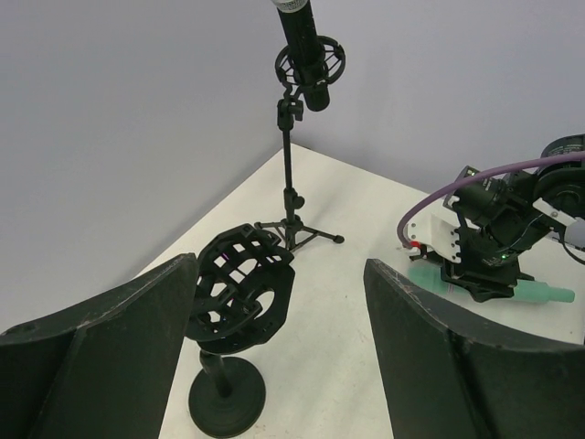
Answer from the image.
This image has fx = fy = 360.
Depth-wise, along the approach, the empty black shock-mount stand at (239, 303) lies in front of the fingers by 0.05 meters.
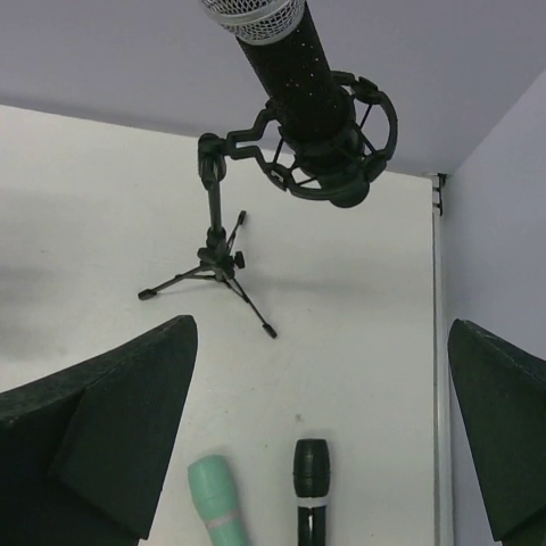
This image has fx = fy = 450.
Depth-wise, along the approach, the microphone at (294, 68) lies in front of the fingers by 0.15 meters.
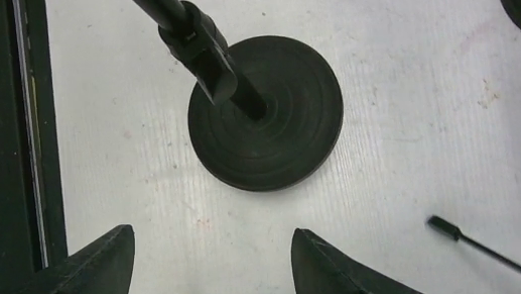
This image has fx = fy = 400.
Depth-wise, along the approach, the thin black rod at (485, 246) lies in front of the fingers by 0.07 meters.
